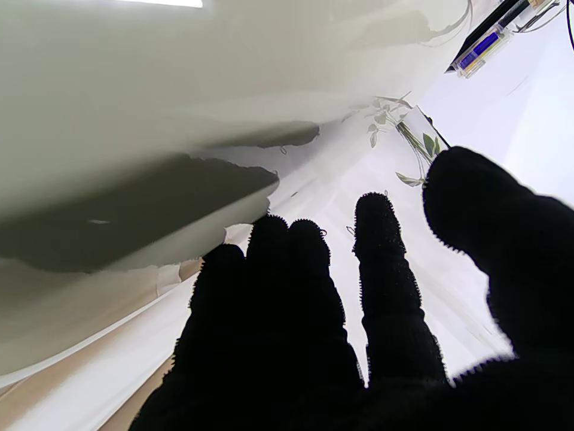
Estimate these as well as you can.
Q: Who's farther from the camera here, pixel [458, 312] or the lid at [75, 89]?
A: Pixel [458, 312]
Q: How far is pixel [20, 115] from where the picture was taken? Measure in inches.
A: About 2.3 in
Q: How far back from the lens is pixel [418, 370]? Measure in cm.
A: About 8.7 cm
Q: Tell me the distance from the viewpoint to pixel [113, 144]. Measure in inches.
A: About 2.9 in
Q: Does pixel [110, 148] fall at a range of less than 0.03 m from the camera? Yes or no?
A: No
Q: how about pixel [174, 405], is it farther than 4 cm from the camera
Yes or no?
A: Yes
